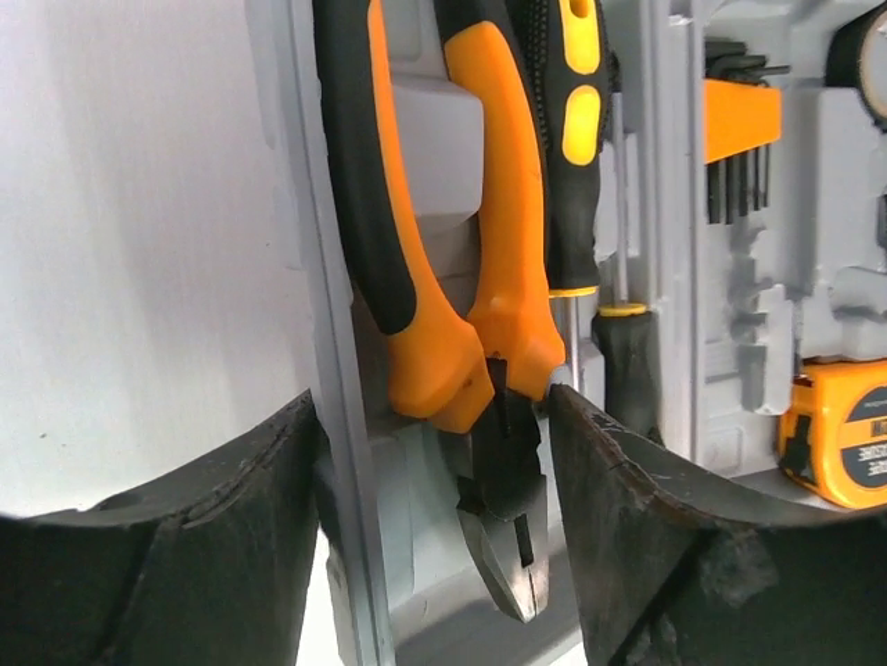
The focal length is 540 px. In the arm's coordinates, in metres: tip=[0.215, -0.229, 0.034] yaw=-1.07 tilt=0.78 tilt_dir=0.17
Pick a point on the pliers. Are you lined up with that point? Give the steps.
Pliers: at (473, 375)
Where the gripper would land if it went straight down: (439, 401)
Error right in the image ≈ 0.001 m
Error up in the image ≈ 0.013 m
Image right, in the arm's axes = (cos(yaw), sin(yaw)) = (cos(-1.07), sin(-1.07)) = (0.480, -0.877)
Image up, in the arm's axes = (-sin(yaw), cos(yaw)) = (0.877, 0.480)
Move = error right * image right + error up * image up = 0.001 * (0.480, -0.877) + 0.013 * (0.877, 0.480) = (0.012, 0.005) m
Target = tip + move = (0.215, -0.229) + (0.012, 0.005) = (0.227, -0.224) m
Length of the move = sqrt(0.012^2 + 0.005^2) = 0.013 m
Lined up (within 0.02 m)? 0.013 < 0.02, so yes
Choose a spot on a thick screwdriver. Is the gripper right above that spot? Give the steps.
Thick screwdriver: at (561, 35)
Where the gripper would land if it went straight down: (439, 401)
Error right in the image ≈ 0.027 m
Error up in the image ≈ 0.093 m
Image right, in the arm's axes = (cos(yaw), sin(yaw)) = (cos(-1.07), sin(-1.07)) = (0.480, -0.877)
Image up, in the arm's axes = (-sin(yaw), cos(yaw)) = (0.877, 0.480)
Move = error right * image right + error up * image up = 0.027 * (0.480, -0.877) + 0.093 * (0.877, 0.480) = (0.095, 0.021) m
Target = tip + move = (0.215, -0.229) + (0.095, 0.021) = (0.310, -0.208) m
Length of the move = sqrt(0.095^2 + 0.021^2) = 0.097 m
Lined up (within 0.02 m)? 0.097 >= 0.02, so no
